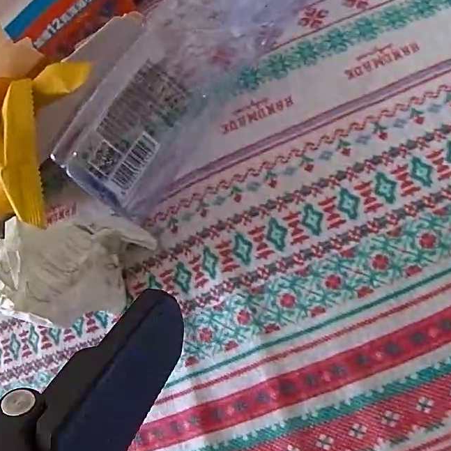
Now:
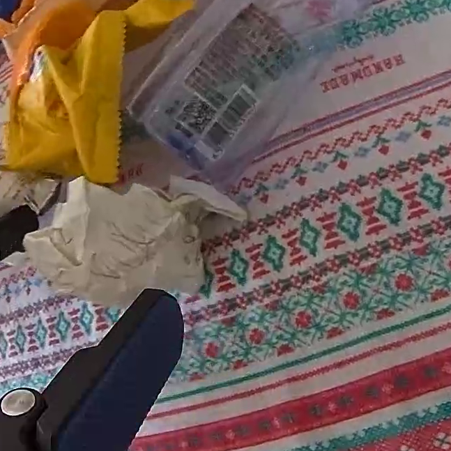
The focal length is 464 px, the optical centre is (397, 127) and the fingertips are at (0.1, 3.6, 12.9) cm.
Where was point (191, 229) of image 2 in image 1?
[112, 258]
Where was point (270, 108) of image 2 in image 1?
[172, 150]
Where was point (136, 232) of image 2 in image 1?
[62, 262]
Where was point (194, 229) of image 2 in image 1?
[114, 258]
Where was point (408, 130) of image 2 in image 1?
[293, 165]
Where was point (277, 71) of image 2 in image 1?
[174, 118]
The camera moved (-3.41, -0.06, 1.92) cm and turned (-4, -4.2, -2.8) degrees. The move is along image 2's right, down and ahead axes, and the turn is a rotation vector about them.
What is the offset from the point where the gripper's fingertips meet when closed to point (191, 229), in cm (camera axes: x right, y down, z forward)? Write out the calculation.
Same point in image 1: (112, 258)
Lens distortion: too large to triangulate
Depth by eye ≈ 16.4 cm
Right of the camera ≈ -8.0 cm
Down from the camera ≈ 3.9 cm
Offset = (right, down, depth) - fingertips = (-8.0, 3.9, 16.4) - (0.1, 3.6, 12.9) = (-8.1, 0.3, 3.5) cm
Would the fingertips close on that exact spot? no
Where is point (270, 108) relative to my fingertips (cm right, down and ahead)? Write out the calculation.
Same point in image 1: (172, 150)
Lens distortion: too large to triangulate
Depth by eye ≈ 18.4 cm
Right of the camera = (x - centre x) * depth / focal length = (270 - 397) * 18.4 / 464 = -5.0 cm
Down from the camera = (y - centre y) * depth / focal length = (108 - 127) * 18.4 / 464 = -0.8 cm
Offset = (right, down, depth) - fingertips = (-5.0, -0.8, 18.4) - (0.1, 3.6, 12.9) = (-5.1, -4.4, 5.5) cm
Would the fingertips close on that exact spot? no
